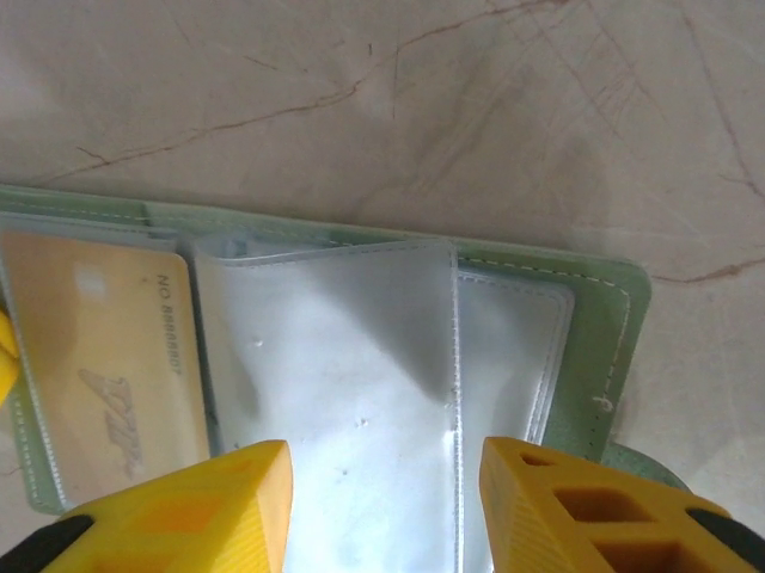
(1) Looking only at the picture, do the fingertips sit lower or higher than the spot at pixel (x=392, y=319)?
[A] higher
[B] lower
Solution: B
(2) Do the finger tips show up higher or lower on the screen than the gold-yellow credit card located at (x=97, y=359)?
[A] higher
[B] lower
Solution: B
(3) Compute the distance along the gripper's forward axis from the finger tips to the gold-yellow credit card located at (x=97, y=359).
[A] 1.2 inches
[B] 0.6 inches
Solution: A
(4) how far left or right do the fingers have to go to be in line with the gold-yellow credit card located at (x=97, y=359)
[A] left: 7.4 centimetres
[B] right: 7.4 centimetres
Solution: A
